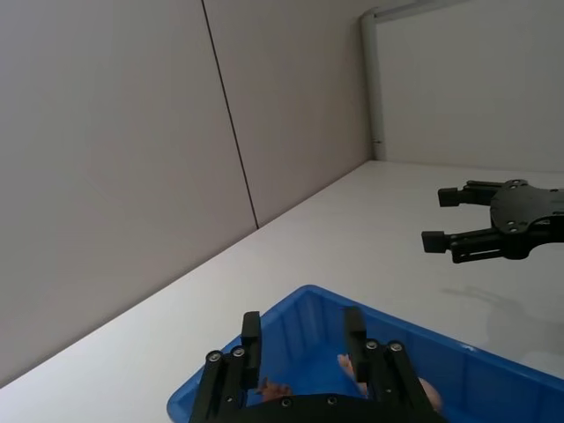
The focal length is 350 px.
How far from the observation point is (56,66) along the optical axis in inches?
15.82

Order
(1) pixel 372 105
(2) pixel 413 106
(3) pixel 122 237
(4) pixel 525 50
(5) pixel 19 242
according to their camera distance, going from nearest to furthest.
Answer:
1. (5) pixel 19 242
2. (3) pixel 122 237
3. (4) pixel 525 50
4. (2) pixel 413 106
5. (1) pixel 372 105

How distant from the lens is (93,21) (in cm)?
42.4

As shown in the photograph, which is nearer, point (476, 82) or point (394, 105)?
point (476, 82)

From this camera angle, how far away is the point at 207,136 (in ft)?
1.845

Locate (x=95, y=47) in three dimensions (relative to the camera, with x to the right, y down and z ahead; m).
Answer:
(-0.235, -0.199, 0.429)

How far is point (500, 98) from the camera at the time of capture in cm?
65.4

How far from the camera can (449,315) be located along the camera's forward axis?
0.386 meters

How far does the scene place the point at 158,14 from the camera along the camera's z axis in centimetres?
47.9

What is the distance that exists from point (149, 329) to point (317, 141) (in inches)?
19.76

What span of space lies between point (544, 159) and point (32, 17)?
821 mm

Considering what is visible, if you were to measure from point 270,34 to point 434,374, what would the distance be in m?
0.580

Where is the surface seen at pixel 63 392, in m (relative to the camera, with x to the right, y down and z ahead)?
(-0.236, 0.200, 0.369)

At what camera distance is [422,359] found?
285 mm

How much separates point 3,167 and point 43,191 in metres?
0.045

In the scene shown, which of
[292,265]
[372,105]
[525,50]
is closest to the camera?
[292,265]

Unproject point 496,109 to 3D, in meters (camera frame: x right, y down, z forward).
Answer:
(0.412, -0.187, 0.666)

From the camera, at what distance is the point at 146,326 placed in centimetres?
44.8

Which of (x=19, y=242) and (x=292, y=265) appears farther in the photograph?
(x=292, y=265)

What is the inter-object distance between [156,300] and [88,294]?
0.088 m

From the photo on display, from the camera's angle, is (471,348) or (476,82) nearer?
(471,348)

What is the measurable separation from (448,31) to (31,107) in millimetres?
705

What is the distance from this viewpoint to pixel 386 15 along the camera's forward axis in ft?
2.409
